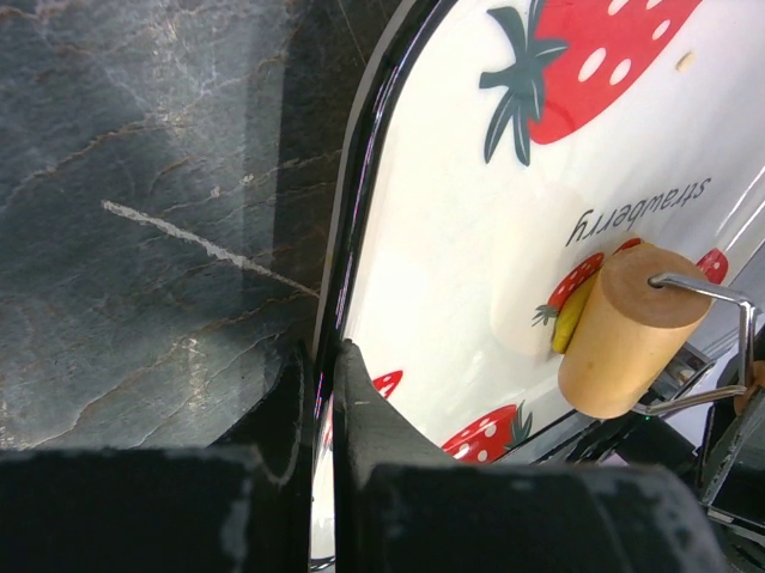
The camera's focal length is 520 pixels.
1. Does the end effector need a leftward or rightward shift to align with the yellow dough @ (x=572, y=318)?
right
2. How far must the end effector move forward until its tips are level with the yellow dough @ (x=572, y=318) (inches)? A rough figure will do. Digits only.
3
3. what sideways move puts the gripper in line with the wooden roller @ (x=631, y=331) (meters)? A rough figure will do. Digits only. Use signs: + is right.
0.13
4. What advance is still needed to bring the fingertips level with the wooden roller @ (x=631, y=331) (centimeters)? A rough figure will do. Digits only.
4
